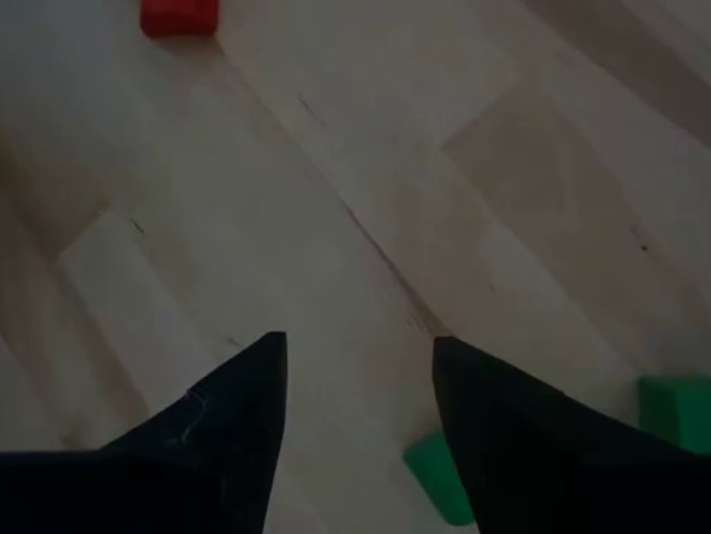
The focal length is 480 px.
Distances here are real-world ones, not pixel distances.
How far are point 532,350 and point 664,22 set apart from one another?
142mm

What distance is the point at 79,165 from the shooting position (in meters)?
0.242

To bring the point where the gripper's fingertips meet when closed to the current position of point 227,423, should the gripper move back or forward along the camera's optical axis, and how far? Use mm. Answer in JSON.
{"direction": "back", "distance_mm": 45}

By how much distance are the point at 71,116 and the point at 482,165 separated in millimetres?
211

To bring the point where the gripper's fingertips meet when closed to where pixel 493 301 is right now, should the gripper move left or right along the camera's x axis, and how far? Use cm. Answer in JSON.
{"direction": "right", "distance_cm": 5.5}

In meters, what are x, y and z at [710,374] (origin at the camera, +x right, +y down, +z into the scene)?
(0.133, 0.041, 0.191)

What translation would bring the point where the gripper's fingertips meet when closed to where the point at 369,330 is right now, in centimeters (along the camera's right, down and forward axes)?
(0.4, 0.8, 10.2)

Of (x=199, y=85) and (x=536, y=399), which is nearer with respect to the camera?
(x=536, y=399)

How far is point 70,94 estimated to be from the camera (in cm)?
24.7

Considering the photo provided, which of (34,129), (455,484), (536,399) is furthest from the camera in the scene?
(34,129)

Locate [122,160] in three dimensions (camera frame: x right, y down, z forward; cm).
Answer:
(-11.9, -5.4, 23.8)

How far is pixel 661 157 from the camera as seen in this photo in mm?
200

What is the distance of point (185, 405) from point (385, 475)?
157mm

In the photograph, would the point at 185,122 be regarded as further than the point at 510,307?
Yes

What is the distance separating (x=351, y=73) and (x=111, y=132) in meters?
0.127

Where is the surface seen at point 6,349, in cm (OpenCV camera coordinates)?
(-18.4, 4.3, 24.0)

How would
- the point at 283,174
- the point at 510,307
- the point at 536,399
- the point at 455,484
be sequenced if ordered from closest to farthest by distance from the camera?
the point at 536,399
the point at 455,484
the point at 510,307
the point at 283,174

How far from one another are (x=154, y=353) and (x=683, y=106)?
25.1 cm

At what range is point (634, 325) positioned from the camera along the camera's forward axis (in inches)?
7.73

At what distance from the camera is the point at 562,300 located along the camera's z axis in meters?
0.201

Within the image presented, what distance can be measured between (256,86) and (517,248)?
0.462 feet

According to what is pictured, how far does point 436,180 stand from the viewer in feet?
0.698

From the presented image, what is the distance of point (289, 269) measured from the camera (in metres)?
0.220

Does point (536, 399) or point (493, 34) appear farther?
point (493, 34)

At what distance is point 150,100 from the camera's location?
9.39 inches

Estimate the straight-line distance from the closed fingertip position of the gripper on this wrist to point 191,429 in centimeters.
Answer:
5.3

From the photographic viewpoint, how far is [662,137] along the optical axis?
7.89 inches
